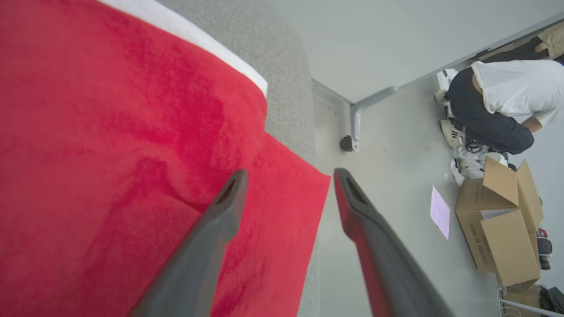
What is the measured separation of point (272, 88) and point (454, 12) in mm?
555

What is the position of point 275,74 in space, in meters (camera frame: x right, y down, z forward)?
(-0.009, -0.095, 0.250)

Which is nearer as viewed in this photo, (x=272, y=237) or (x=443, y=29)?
(x=272, y=237)

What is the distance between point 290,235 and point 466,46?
0.728m

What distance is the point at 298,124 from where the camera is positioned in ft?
0.828

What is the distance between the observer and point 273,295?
15.9 centimetres

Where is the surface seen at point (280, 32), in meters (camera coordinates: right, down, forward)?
(-0.003, -0.166, 0.288)

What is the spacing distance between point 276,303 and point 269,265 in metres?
0.030

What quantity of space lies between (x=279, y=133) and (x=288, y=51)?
0.432 feet

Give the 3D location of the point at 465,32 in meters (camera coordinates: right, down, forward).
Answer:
(0.465, -0.320, 0.536)

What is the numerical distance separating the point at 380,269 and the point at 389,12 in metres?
0.629

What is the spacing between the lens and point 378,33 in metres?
0.564

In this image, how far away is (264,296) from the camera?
15.3cm

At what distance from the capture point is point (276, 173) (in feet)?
0.585

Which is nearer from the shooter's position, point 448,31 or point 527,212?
point 448,31

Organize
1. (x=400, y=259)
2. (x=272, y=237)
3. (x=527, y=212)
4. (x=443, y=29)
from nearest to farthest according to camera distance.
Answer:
(x=400, y=259) → (x=272, y=237) → (x=443, y=29) → (x=527, y=212)

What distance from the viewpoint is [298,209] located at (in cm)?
19.1

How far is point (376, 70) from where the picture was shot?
2.253 feet

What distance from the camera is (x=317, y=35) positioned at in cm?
58.2

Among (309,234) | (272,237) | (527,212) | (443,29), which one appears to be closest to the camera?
(272,237)

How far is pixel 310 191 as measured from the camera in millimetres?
205

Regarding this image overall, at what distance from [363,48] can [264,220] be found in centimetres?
62.4

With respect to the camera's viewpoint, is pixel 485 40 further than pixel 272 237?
Yes
